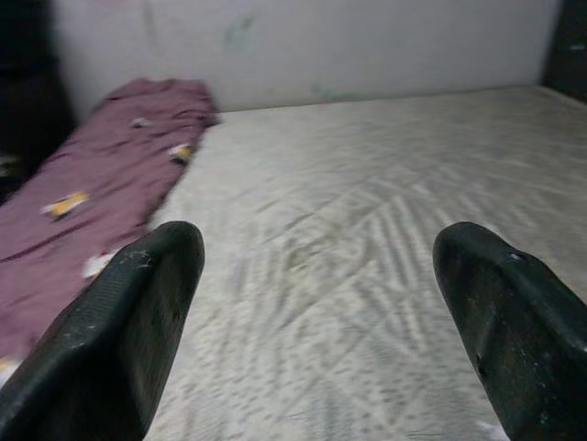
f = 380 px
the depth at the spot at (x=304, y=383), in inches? 18.9 in
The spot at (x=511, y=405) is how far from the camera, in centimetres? 7.1 cm
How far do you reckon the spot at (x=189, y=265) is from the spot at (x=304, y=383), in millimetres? 434 mm
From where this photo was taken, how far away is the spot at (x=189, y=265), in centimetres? 9.5 cm
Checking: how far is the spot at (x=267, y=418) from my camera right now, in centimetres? 44.7 cm
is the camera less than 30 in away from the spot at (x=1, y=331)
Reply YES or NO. YES
